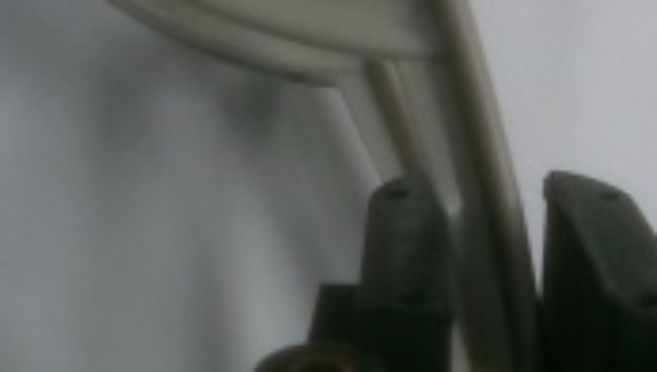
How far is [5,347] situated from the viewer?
12.7 cm

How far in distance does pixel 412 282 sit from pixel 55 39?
79 mm

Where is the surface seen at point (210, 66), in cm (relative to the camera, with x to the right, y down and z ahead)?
(-2.0, -2.0, 14.4)

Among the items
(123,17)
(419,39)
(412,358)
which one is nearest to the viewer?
(412,358)

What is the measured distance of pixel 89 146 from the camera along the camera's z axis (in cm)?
13.4

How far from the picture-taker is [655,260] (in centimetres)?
8.2

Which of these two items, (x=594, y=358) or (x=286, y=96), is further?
(x=286, y=96)

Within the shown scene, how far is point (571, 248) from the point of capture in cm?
8.9

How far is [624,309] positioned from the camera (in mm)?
73

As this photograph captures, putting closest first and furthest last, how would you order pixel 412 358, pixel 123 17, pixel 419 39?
pixel 412 358, pixel 419 39, pixel 123 17

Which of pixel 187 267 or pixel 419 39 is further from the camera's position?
pixel 187 267

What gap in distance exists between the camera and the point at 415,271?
8.2 centimetres

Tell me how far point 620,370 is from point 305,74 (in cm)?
7.4

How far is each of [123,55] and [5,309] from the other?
0.141 ft

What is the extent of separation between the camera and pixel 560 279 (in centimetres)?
9.2

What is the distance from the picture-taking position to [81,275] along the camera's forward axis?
13.3 cm

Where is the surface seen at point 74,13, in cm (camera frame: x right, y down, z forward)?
(-3.9, -2.7, 13.3)

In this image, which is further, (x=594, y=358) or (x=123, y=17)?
(x=123, y=17)

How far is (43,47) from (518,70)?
105 millimetres

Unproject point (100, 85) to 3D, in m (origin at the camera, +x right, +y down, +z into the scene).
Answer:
(-0.036, -0.016, 0.135)

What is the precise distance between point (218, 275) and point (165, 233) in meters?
0.012

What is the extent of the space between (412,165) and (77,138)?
0.172ft

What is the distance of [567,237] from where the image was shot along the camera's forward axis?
9.0 cm
